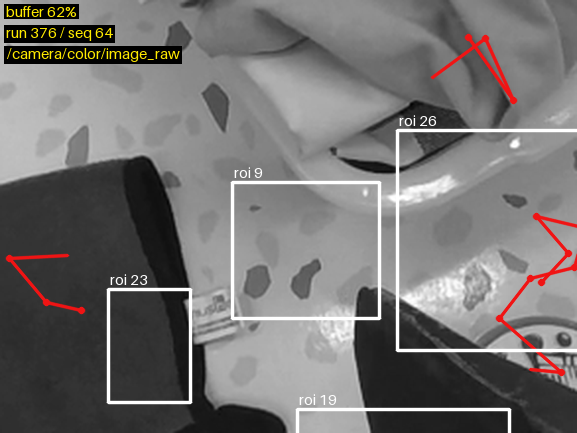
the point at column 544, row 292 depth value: 35.3 cm
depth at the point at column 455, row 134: 27.4 cm
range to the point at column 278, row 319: 35.4 cm
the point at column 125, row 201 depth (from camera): 34.0 cm
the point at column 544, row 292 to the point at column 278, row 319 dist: 11.5 cm
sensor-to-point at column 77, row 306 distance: 34.9 cm
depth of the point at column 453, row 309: 35.2 cm
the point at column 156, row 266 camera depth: 34.4 cm
